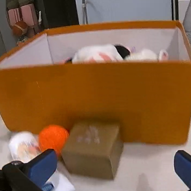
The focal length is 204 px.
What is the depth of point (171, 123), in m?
0.236
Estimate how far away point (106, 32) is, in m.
0.396
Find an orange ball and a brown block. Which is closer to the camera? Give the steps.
Orange ball: pixel (52, 137), depth ≈ 23.1 cm
Brown block: pixel (94, 150), depth ≈ 20.8 cm
Depths: 20.8 < 23.1
Answer: brown block
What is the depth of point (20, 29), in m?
2.352
